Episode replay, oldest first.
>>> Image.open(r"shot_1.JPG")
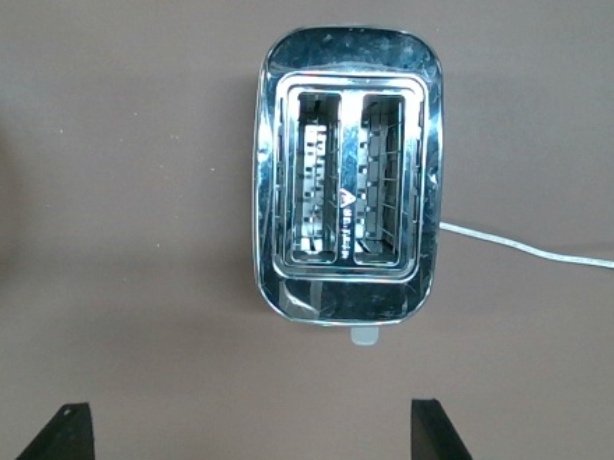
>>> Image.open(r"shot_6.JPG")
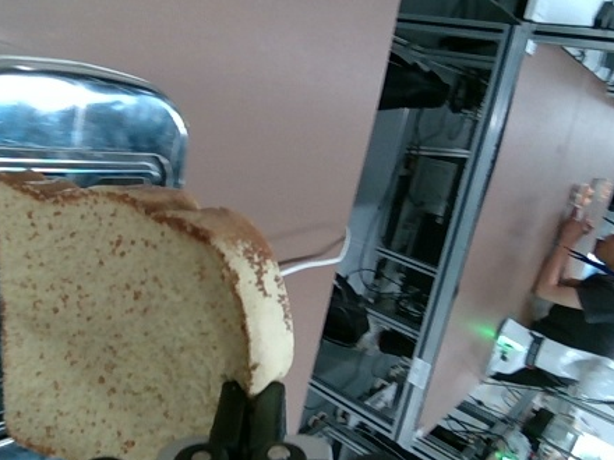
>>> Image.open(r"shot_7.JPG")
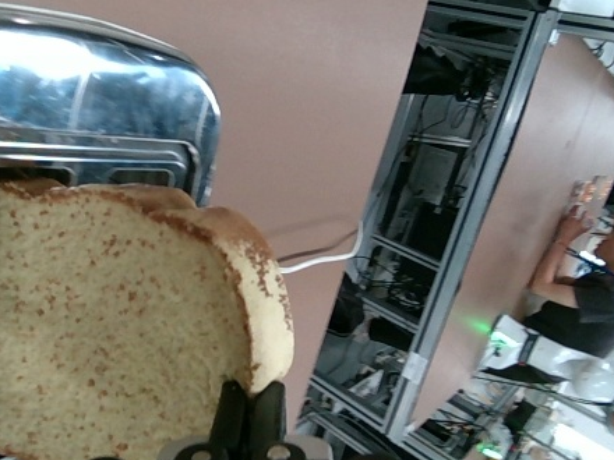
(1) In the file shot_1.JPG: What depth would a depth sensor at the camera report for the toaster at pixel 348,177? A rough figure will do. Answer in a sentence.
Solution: It's roughly 0.44m from the lens.
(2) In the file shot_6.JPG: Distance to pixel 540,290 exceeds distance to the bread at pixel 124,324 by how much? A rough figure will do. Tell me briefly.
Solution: Roughly 2.10m farther from the camera.
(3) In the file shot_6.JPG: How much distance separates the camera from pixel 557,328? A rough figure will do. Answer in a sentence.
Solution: It's about 2.28m away.
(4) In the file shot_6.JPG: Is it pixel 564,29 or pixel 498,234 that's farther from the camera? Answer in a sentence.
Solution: Pixel 498,234 is further away.
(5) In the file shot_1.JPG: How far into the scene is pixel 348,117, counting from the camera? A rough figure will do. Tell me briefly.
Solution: About 0.44m.
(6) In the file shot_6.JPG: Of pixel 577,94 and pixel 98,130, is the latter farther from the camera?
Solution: No.
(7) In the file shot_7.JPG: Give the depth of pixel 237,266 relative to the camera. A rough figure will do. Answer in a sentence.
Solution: It's roughly 0.15m from the lens.
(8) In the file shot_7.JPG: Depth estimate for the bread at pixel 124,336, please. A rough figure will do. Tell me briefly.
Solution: Around 0.17m.
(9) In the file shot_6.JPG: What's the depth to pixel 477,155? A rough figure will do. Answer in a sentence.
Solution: Its depth is about 1.37m.
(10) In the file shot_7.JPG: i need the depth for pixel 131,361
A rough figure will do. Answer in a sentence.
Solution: It's about 0.18m away.
